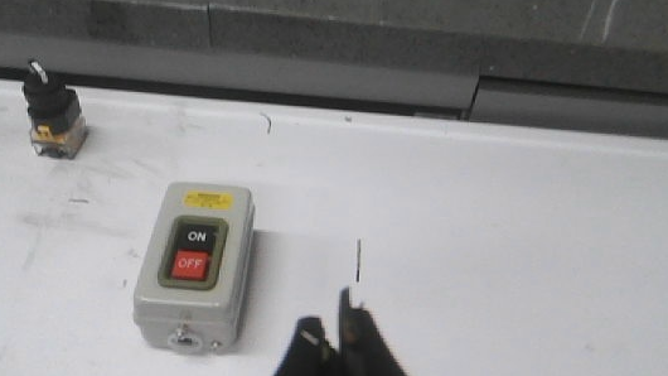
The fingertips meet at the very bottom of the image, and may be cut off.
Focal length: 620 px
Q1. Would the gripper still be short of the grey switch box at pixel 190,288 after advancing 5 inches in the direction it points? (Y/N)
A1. Y

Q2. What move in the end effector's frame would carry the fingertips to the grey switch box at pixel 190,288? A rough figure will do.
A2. left by 3 inches, down by 4 inches, forward by 8 inches

